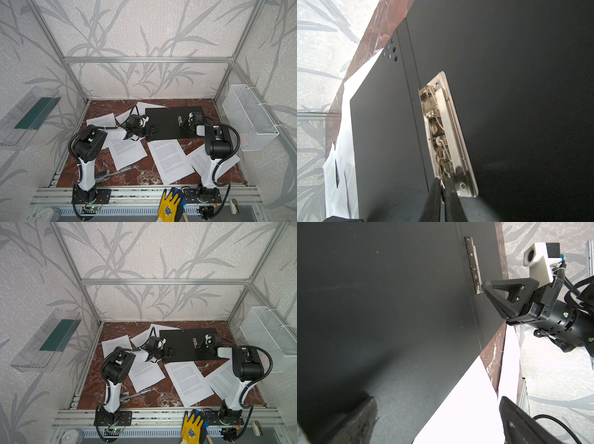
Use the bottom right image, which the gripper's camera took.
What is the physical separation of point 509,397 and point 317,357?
0.46m

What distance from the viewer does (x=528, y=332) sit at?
1.877ft

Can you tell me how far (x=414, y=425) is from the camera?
122 mm

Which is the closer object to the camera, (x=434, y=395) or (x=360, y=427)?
(x=360, y=427)

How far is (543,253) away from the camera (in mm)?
237

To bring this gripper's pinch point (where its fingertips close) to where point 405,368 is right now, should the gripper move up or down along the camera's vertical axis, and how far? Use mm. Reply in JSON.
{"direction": "up", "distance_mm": 18}

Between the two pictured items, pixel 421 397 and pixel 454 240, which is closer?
pixel 421 397

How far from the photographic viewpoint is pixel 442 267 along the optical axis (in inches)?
6.80

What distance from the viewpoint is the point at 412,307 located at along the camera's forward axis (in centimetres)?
12.9

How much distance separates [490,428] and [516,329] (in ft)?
1.43

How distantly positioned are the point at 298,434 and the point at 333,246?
0.356 feet

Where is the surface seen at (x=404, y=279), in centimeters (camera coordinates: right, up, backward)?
(-4.1, 5.0, -12.3)

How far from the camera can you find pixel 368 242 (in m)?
0.10

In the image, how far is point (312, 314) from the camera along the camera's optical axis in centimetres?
6.9

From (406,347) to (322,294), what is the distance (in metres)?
0.07

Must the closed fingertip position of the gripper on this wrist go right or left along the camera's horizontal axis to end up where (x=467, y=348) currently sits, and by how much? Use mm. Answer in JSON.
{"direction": "right", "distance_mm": 44}

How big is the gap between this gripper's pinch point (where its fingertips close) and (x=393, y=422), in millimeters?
46

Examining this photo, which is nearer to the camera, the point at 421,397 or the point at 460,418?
the point at 421,397

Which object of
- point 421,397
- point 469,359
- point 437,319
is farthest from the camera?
point 469,359

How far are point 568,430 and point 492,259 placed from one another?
51.4 cm

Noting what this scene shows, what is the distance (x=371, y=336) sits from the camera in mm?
96

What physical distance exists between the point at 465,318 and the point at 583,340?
0.680ft

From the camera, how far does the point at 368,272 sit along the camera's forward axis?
3.77 inches

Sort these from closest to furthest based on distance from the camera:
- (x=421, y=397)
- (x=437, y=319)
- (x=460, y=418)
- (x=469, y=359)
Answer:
(x=421, y=397), (x=437, y=319), (x=460, y=418), (x=469, y=359)

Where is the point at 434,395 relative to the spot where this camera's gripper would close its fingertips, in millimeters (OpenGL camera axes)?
(-6, -18, -53)

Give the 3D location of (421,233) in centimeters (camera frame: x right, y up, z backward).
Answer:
(-2.9, 10.9, -14.4)

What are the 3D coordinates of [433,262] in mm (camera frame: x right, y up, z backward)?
(-16, 84, -158)
